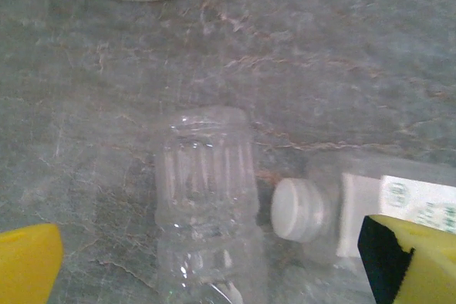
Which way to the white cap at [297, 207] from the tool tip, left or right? Right.
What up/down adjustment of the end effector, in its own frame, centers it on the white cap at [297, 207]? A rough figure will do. Down by 6 cm.
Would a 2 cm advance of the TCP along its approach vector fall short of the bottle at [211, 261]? Yes.
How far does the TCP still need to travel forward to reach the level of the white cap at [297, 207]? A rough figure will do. 7 cm.
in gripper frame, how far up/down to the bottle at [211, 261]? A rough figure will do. Down by 7 cm.
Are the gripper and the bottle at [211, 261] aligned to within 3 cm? No.
